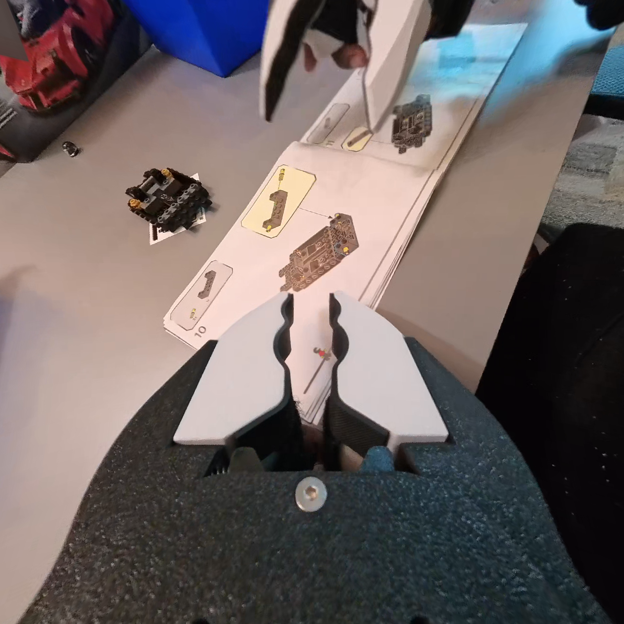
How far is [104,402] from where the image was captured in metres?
0.17

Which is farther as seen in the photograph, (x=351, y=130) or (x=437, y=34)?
(x=351, y=130)

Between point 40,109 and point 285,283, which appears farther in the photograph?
point 40,109

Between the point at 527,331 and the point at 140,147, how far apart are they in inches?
15.43

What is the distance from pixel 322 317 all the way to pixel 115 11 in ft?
1.71

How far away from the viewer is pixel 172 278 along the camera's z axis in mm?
204

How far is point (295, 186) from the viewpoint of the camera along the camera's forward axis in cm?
21.3

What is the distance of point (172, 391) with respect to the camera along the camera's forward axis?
76 millimetres

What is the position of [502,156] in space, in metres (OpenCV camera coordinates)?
(0.133, -0.109, 0.183)

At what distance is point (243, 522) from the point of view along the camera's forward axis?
4.6 centimetres

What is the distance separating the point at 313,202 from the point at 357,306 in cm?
12.2

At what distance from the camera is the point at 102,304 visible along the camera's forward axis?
0.21 meters

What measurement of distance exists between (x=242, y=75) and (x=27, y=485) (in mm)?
420

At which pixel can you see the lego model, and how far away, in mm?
[167, 197], 232 mm

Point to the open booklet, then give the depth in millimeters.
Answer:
[324,189], 204 millimeters

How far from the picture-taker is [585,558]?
10.0cm

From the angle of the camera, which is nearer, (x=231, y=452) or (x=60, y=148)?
(x=231, y=452)

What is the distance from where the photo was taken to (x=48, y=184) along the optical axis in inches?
11.87

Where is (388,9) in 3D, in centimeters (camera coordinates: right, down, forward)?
(3.8, -14.8, 12.8)
